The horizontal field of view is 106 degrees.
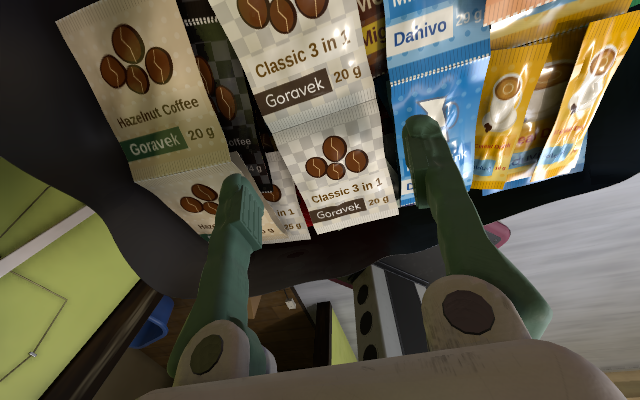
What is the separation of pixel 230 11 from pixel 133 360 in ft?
7.008

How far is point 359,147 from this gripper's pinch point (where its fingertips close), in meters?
0.051

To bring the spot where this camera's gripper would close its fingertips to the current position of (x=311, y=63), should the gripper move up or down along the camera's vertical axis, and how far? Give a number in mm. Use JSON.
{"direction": "up", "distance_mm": 64}

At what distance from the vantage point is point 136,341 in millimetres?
1280

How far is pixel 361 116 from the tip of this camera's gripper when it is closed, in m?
0.055

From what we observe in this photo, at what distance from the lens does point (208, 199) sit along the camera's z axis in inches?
7.38

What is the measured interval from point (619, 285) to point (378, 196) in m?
1.563

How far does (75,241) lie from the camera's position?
0.268 meters

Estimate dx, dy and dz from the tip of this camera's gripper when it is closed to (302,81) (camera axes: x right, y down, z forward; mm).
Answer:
(-14, -56, 13)

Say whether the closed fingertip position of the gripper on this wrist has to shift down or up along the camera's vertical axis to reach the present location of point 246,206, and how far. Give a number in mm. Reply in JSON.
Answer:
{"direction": "down", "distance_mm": 20}

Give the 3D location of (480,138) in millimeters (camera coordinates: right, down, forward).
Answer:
(114, -44, 172)

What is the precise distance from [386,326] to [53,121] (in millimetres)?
608

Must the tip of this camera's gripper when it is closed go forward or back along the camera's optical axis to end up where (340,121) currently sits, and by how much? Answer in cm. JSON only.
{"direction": "forward", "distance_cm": 3.1}

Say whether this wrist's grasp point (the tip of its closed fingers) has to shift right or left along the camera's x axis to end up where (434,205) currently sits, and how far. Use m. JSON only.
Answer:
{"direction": "right", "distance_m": 0.038}

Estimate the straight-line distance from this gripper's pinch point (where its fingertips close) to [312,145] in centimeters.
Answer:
4.6

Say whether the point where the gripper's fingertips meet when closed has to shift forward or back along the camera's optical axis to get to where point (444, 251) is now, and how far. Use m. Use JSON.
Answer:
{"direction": "back", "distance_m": 0.061}

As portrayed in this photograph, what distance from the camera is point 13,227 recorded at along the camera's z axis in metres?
0.225

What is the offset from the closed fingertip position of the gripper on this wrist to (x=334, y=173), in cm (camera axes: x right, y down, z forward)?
(0.8, -0.3, 5.1)

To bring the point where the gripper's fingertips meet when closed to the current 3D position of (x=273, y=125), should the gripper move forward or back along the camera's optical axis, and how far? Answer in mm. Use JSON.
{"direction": "forward", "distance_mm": 33}

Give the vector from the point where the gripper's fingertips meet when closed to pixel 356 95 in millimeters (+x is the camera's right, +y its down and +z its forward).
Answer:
(21, -51, 21)
